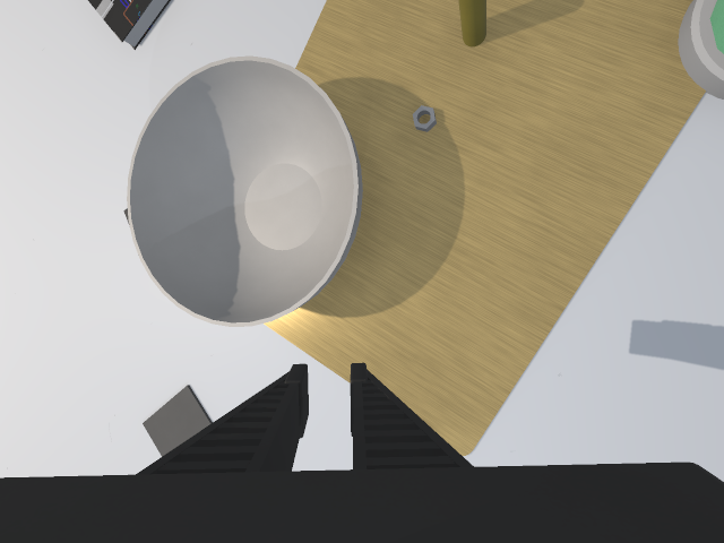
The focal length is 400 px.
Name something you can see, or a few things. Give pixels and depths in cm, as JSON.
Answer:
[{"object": "bowl", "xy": [243, 191], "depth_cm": 35.6}, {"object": "nut", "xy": [420, 113], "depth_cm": 30.6}, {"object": "cylinder", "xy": [473, 22], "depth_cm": 26.8}, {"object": "tile", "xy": [177, 421], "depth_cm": 38.9}]

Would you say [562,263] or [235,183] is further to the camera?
[235,183]

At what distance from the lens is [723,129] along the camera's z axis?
25.5 cm

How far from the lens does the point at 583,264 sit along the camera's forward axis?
0.919 feet

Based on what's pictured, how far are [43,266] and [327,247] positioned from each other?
350 mm

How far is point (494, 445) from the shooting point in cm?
30.3

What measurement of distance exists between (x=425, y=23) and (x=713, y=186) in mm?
231

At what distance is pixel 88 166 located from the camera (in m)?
0.420

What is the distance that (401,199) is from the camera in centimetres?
31.8

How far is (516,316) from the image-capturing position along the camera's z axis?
29.4 centimetres

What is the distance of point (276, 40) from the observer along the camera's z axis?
13.77 inches

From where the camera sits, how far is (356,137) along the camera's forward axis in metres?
0.328

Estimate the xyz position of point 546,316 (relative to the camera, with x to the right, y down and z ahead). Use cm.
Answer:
(13.4, 3.2, 28.8)

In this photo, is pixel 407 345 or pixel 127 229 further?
pixel 127 229

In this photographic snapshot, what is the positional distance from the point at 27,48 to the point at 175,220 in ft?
1.041

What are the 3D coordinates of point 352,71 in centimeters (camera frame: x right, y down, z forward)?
(-0.8, -16.5, 32.8)

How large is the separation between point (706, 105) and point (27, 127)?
0.631 metres
